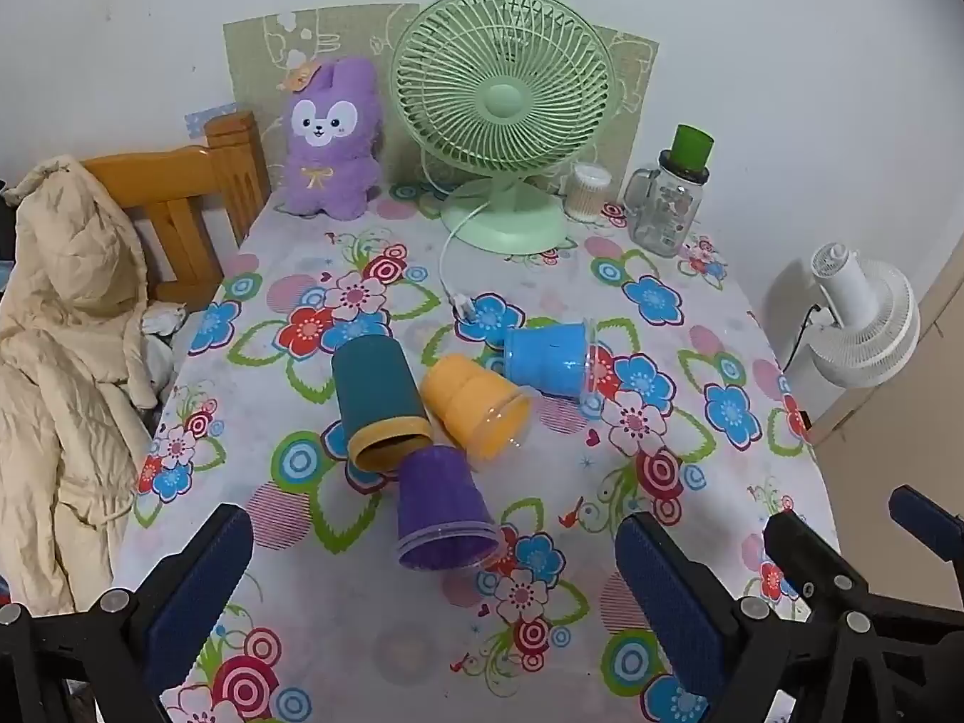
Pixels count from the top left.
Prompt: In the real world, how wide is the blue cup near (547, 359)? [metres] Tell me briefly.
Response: About 0.073 m, judging by the image.

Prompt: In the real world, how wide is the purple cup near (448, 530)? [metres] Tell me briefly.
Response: About 0.059 m, judging by the image.

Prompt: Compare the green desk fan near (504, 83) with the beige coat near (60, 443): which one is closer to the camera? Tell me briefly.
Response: That's the green desk fan.

